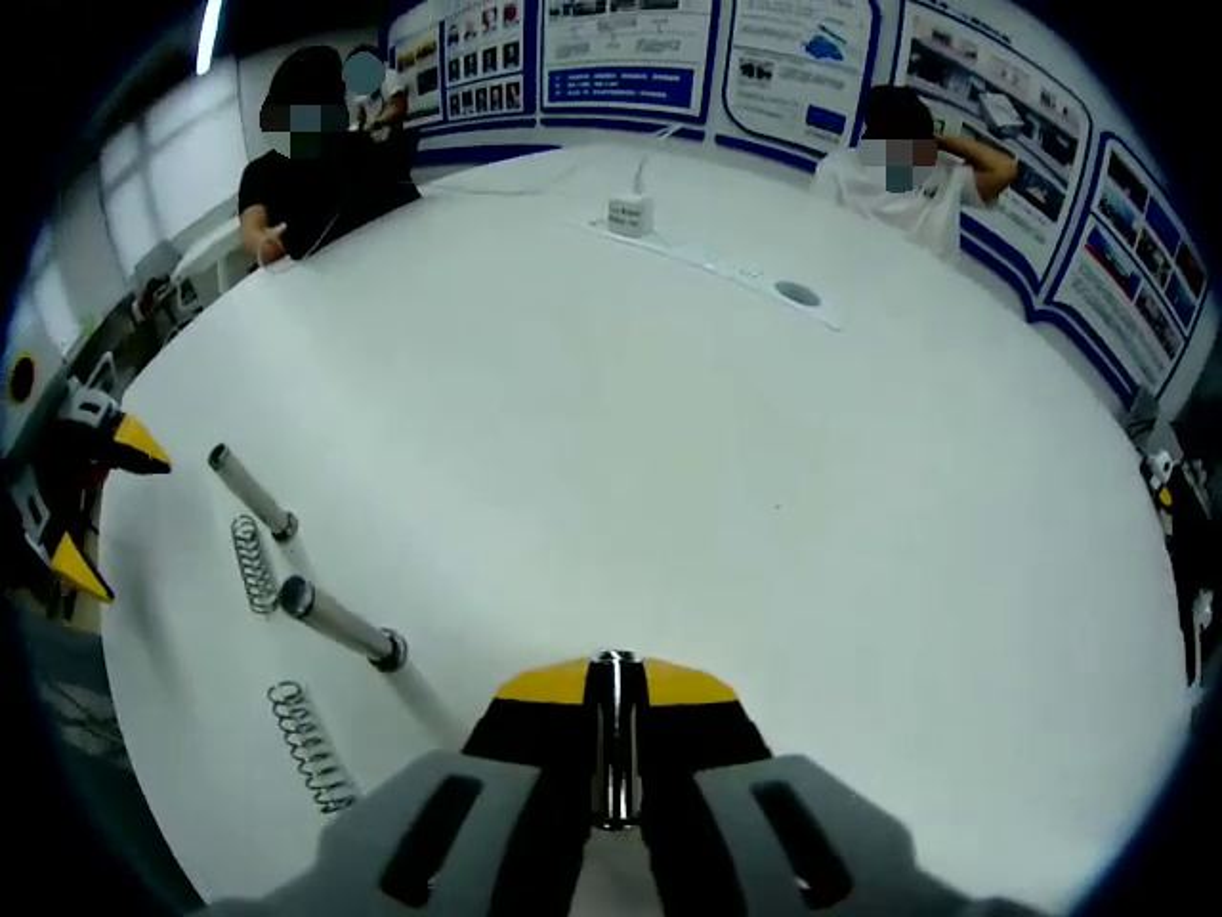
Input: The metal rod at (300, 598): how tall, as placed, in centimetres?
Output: 5.8
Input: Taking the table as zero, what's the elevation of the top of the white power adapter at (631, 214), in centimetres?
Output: 3.9
